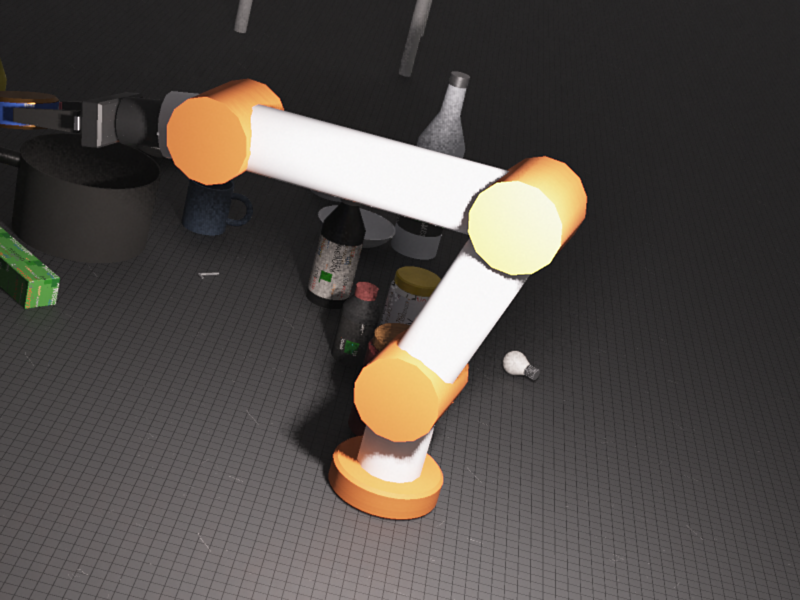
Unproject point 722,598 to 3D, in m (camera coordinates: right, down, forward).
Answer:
(0.370, 0.343, 1.712)

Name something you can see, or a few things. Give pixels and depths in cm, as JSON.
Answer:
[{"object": "bulb", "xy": [519, 365], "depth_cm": 208.1}]

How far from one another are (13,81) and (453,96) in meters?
0.865

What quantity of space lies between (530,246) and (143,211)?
2.533ft

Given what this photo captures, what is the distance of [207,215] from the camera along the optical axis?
2264 millimetres

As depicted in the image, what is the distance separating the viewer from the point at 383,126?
2964 mm

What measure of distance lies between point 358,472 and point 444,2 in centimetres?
257.5

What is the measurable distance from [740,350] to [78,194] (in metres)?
1.065

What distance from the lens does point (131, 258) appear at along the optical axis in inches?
84.22

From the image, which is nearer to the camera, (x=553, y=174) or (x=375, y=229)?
(x=553, y=174)

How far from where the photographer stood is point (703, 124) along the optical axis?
11.727 feet

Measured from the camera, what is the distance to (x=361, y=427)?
1.823 meters

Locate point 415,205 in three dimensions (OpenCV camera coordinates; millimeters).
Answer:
(16, -101, 1588)

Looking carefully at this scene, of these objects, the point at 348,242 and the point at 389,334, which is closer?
the point at 389,334

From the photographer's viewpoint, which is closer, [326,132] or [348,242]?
[326,132]

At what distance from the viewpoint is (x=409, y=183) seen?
62.29 inches

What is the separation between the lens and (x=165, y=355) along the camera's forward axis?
6.258ft

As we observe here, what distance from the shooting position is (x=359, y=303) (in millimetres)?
1979
